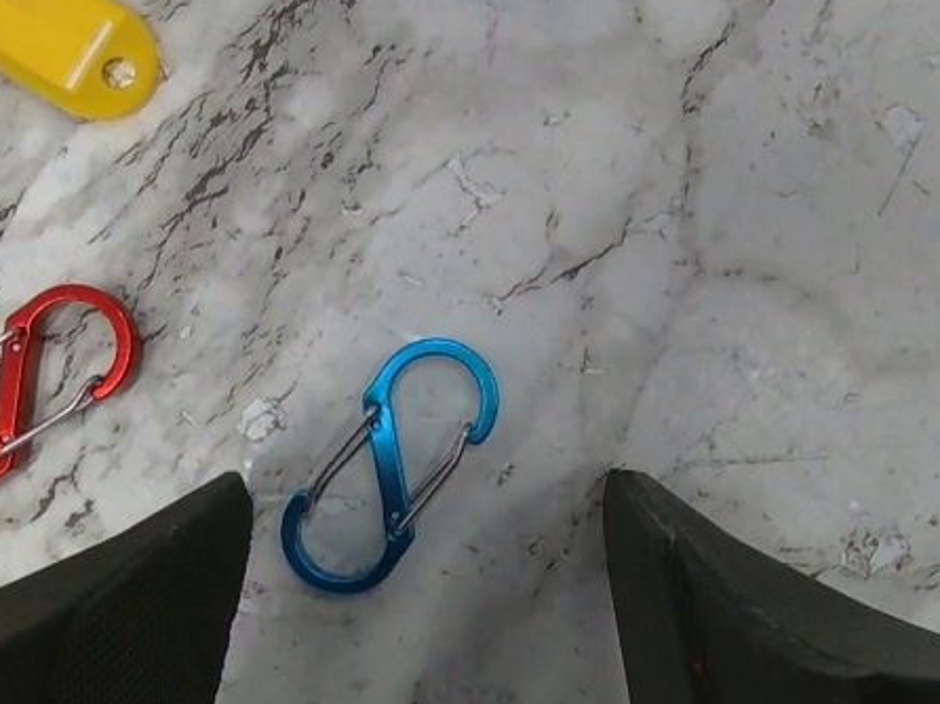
Operator: If a laser pointer's dot moved from the red carabiner at (22, 340) to the blue S-shaped carabiner at (378, 431) on a screen displaying this picture, would it travel right or left?
A. right
B. left
Robot: A.
Operator: Would the horizontal pixel coordinate of the centre be smaller than that of the red carabiner at (22, 340)?
A. no
B. yes
Robot: A.
